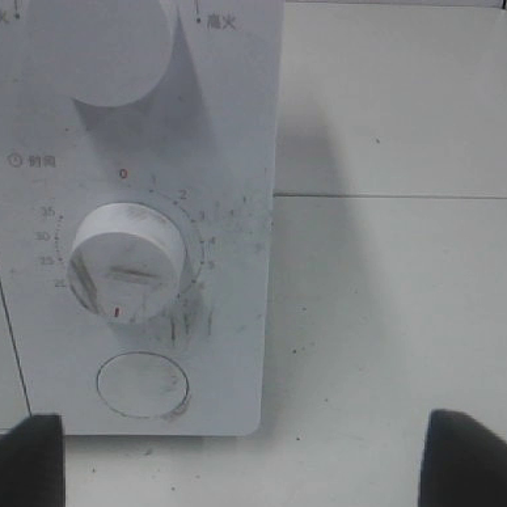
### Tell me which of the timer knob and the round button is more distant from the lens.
the round button

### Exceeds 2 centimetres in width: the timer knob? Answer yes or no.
yes

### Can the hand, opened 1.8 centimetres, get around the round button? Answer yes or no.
no

